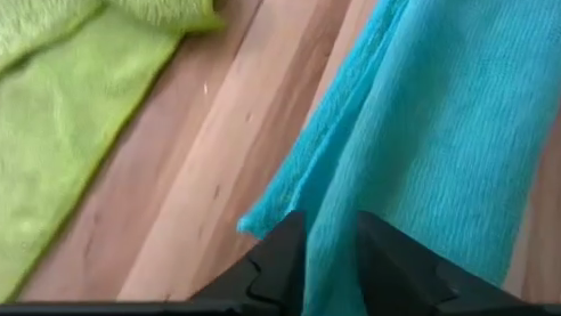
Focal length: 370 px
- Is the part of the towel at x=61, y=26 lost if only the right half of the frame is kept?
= yes
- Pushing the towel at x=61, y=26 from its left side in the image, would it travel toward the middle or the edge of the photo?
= the middle
